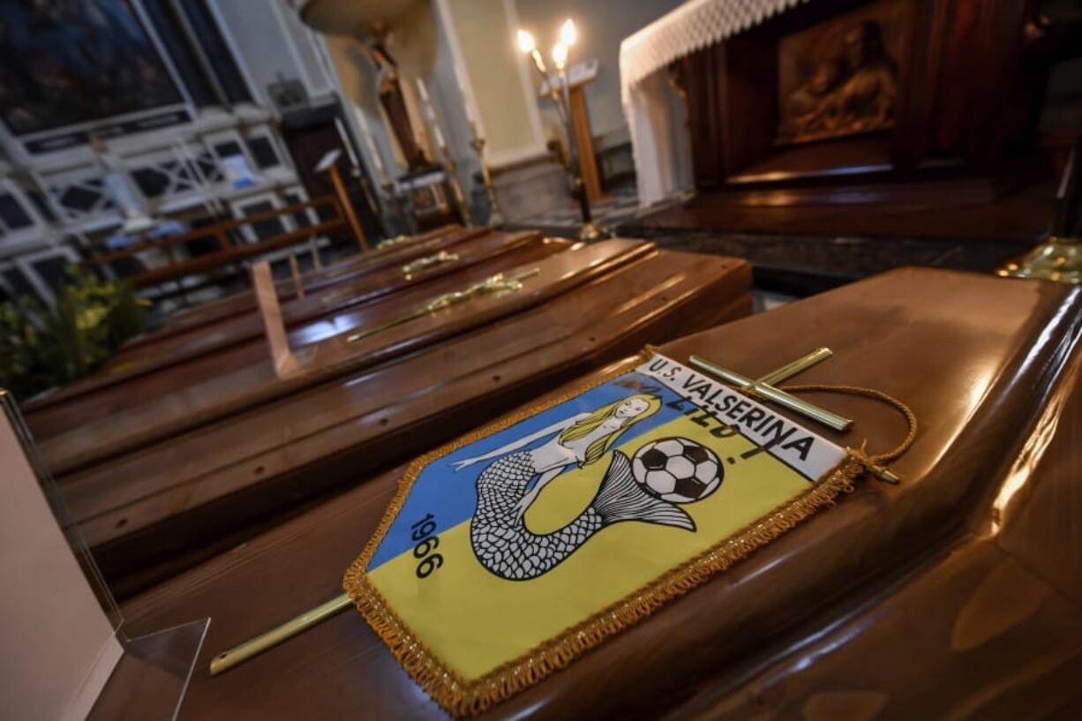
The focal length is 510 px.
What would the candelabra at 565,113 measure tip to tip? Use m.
That's around 1.00 meters.
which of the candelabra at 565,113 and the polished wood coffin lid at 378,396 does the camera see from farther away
The candelabra is farther.
